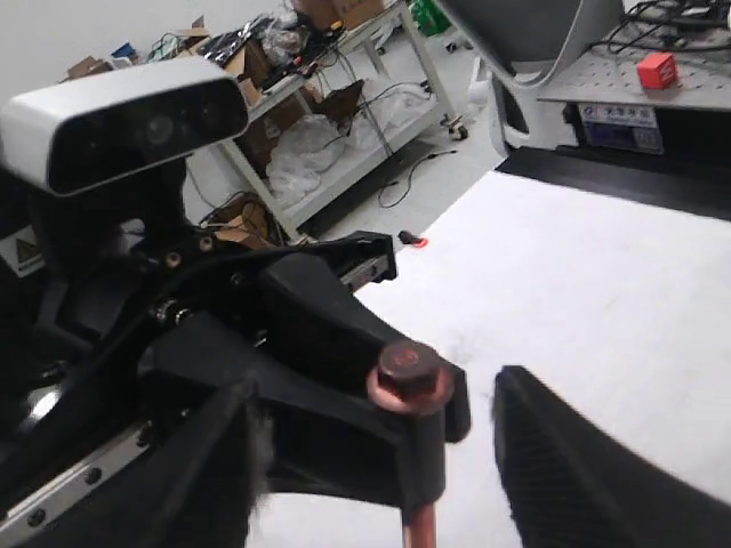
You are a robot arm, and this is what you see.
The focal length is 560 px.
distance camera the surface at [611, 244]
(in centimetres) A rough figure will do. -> 60 cm.
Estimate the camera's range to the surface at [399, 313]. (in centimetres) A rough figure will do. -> 69 cm.
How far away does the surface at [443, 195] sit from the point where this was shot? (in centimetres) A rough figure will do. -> 215 cm.
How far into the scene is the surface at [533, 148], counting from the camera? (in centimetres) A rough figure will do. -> 82 cm.
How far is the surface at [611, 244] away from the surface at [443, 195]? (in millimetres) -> 1557 mm.
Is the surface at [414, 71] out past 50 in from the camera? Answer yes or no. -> Yes.
